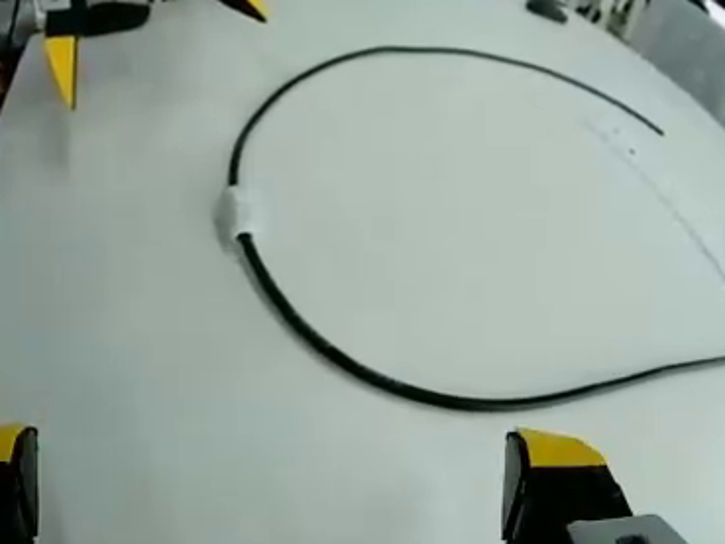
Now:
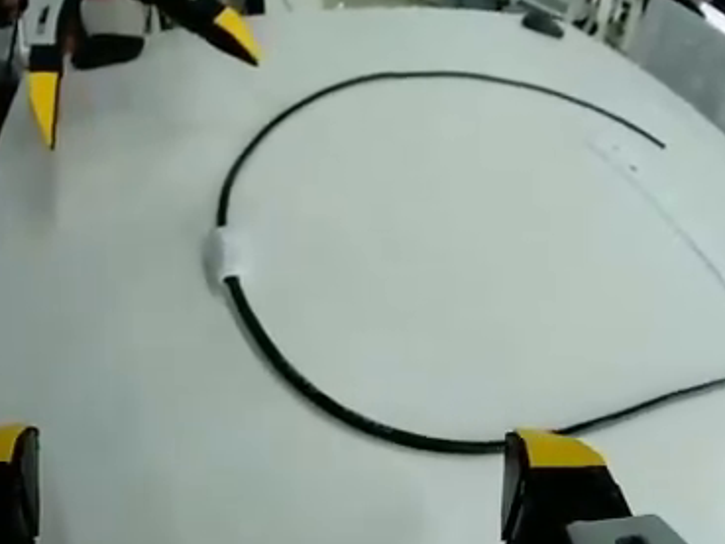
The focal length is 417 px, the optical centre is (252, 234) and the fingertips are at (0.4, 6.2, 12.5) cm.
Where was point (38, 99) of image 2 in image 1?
[56, 58]
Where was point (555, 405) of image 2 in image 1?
[551, 371]
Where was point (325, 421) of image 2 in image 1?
[338, 377]
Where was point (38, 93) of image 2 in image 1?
[55, 53]
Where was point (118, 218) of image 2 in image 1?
[129, 178]
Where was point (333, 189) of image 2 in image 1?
[341, 154]
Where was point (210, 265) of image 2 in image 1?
[222, 222]
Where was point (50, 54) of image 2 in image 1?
[63, 19]
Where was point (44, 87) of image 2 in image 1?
[61, 48]
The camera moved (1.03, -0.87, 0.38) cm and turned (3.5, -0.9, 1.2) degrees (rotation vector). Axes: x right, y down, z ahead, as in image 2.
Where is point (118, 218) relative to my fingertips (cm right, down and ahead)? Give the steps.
In image 1: (129, 178)
Lens distortion: small
With the camera's turn undone = (129, 178) rotated by (-3.5, 0.9, -1.2) degrees = (136, 206)
Disparity in x = 136 - 118 = 18 px
Pixels from centre = 136 - 252 = -116 px
Depth = (focal length · move right - pixels from centre · move ahead) / disparity = (417 · 1.03 - (-116) · 0.38) / 18 = (429.51 - (-44.08)) / 18 = 473.59 / 18 = 26.3 cm
Right of the camera ≈ -8.7 cm
Down from the camera ≈ -1.0 cm
From the fingertips = (right, down, depth) - fingertips = (-8.7, -1.0, 26.3) - (0.4, 6.2, 12.5) = (-9.1, -7.2, 13.8) cm
Between the fingers? no
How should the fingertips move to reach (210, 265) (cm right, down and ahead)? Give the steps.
In image 1: (222, 222)
Lens distortion: small
With the camera's turn undone = (222, 222) rotated by (-3.5, 0.9, -1.2) degrees = (229, 248)
Disparity in x = 229 - 210 = 19 px
Pixels from centre = 229 - 252 = -23 px
Depth = (focal length · move right - pixels from centre · move ahead) / disparity = (417 · 1.03 - (-23) · 0.38) / 19 = (429.51 - (-8.74)) / 19 = 438.25 / 19 = 23.1 cm
Right of the camera = (x - centre x) · depth / focal length = (210 - 252) · 23.1 / 417 = -2.3 cm
Down from the camera = (y - centre y) · depth / focal length = (265 - 234) · 23.1 / 417 = 1.7 cm
From the fingertips = (right, down, depth) - fingertips = (-2.3, 1.7, 23.1) - (0.4, 6.2, 12.5) = (-2.7, -4.5, 10.6) cm
Between the fingers? no
